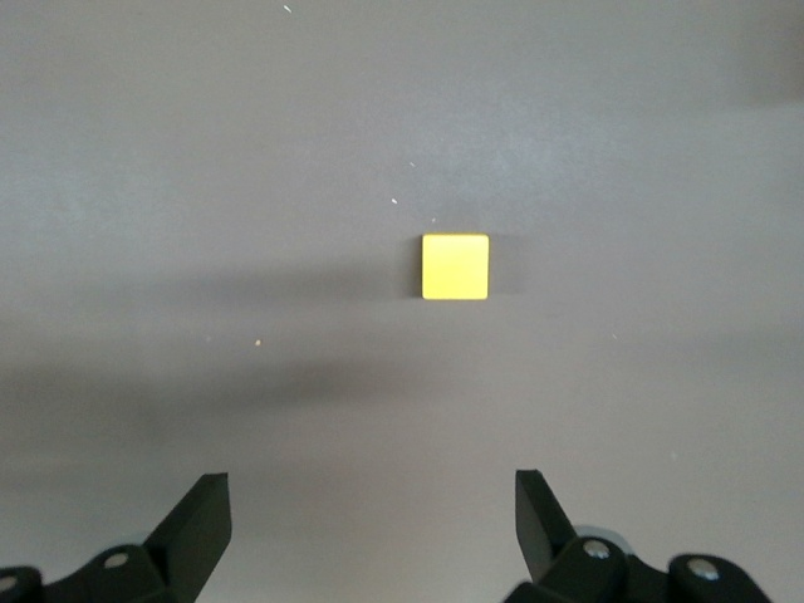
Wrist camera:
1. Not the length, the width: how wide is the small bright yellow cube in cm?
4.9
